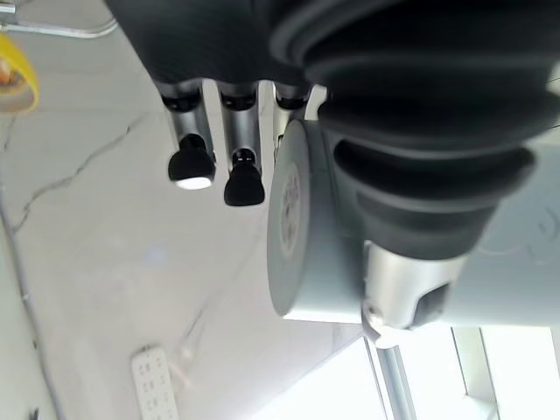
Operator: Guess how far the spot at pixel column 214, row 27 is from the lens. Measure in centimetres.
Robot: About 6.3 centimetres.
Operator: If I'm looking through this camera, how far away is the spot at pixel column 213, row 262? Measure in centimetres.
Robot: About 72.9 centimetres.
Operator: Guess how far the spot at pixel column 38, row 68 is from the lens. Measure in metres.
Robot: About 0.566 metres.
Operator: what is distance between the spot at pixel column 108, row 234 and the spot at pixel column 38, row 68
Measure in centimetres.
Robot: About 37.1 centimetres.
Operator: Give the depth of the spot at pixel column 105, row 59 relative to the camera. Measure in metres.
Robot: About 0.639 metres.
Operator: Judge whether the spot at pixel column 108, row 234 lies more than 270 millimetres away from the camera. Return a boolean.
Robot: True
